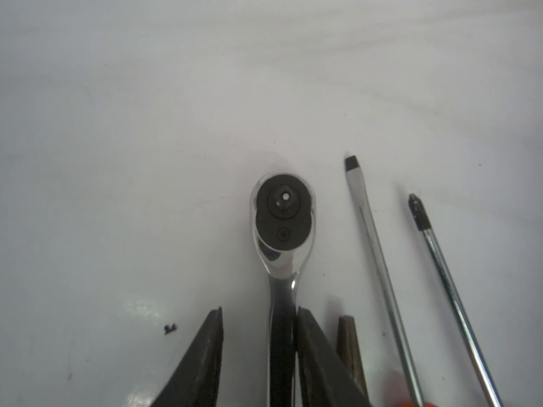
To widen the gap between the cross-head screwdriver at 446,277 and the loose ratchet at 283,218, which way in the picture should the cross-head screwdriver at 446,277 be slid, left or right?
right
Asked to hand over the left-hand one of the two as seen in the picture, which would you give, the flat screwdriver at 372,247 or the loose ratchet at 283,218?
the loose ratchet
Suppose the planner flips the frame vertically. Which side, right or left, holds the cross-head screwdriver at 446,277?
right
